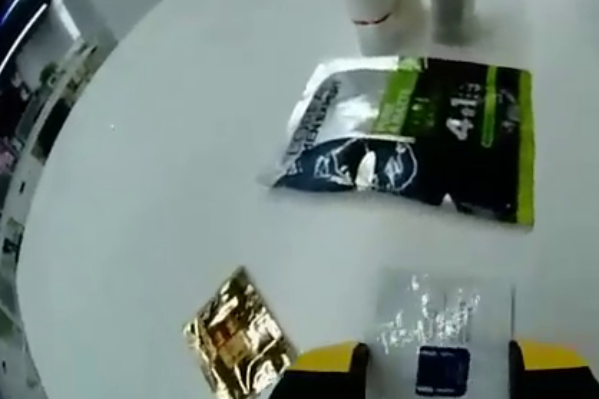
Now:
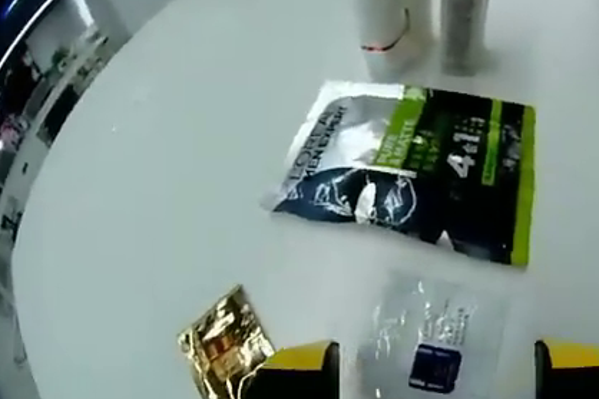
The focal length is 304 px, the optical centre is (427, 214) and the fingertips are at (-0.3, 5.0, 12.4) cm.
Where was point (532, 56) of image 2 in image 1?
[525, 23]
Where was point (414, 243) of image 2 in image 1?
[418, 207]
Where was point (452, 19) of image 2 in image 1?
out of view
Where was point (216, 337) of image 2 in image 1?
[221, 323]
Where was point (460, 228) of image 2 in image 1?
[463, 191]
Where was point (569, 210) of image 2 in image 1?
[570, 170]
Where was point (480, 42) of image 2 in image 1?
[472, 10]
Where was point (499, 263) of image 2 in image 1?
[505, 222]
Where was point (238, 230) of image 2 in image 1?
[239, 210]
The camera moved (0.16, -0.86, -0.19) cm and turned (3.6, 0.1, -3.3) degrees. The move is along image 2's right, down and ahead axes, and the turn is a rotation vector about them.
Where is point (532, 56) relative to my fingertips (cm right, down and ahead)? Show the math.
In image 1: (525, 23)
Lens distortion: too large to triangulate
Estimated depth ≈ 23.6 cm
Right of the camera ≈ 9.4 cm
Down from the camera ≈ -14.3 cm
From the fingertips = (right, down, depth) - fingertips = (9.4, -14.3, 23.6) - (-0.3, 5.0, 12.4) = (9.7, -19.3, 11.2) cm
Between the fingers? no
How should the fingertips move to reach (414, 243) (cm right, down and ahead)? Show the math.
In image 1: (418, 207)
Lens distortion: small
With the camera's turn undone = (418, 207) rotated by (-3.6, -0.1, 3.3) degrees = (417, 226)
Parallax in y = 226 - 243 = -17 px
Pixels from centre = 226 - 214 = 12 px
Depth = (focal length · move down - pixels from centre · move ahead) / parallax = (304 · (-0.86) - 12 · (-0.19)) / (-17) = (-261.44 - (-2.28)) / (-17) = -259.16 / (-17) = 15.2 cm
Right of the camera = (x - centre x) · depth / focal length = (414 - 427) · 15.2 / 304 = -0.7 cm
Down from the camera = (y - centre y) · depth / focal length = (243 - 214) · 15.2 / 304 = 1.4 cm
From the fingertips = (right, down, depth) - fingertips = (-0.7, 1.4, 15.2) - (-0.3, 5.0, 12.4) = (-0.4, -3.6, 2.8) cm
Between the fingers? no
